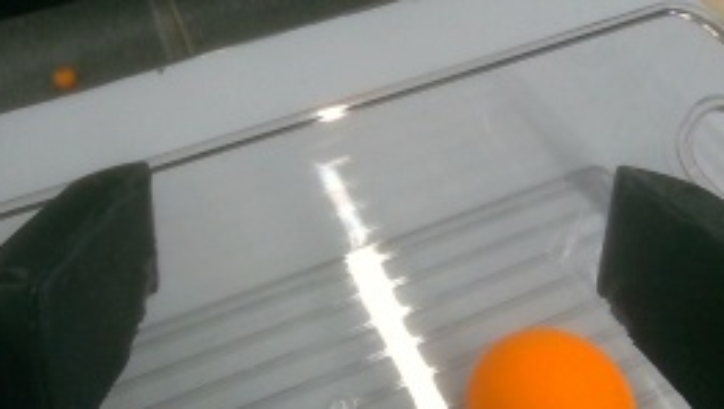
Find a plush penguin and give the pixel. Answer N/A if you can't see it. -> N/A
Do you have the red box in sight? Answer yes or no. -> no
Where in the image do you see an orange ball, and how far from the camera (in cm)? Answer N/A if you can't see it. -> x=554, y=404, 14 centimeters
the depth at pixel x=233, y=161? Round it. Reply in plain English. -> Depth: 15 centimeters.
